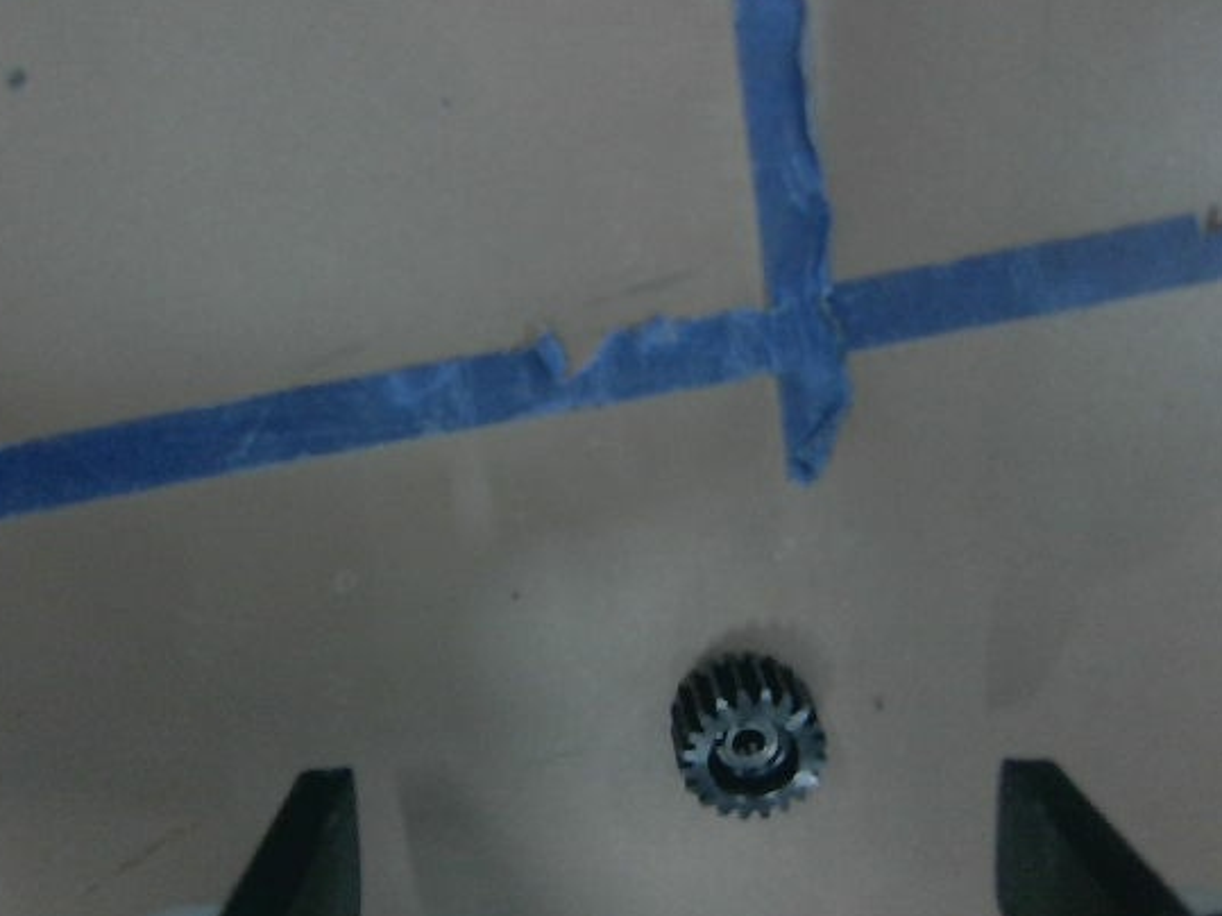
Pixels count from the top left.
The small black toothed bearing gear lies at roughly 15.4 centimetres from the camera.
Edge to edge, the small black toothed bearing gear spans 2.1 centimetres.
